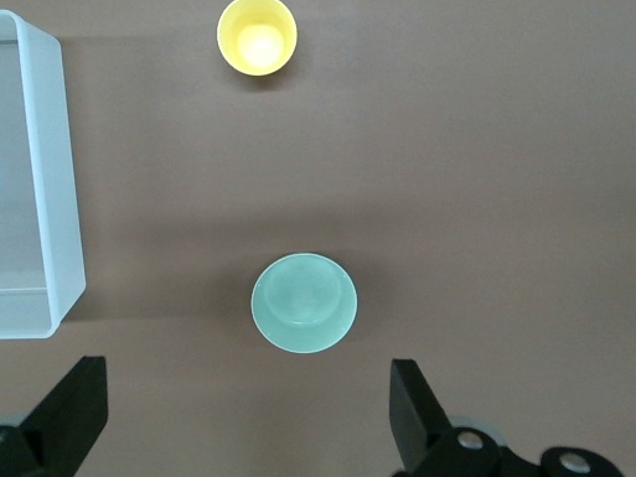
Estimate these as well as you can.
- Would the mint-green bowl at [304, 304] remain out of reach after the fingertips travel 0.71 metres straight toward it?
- No
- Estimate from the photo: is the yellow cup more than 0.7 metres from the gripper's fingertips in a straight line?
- No
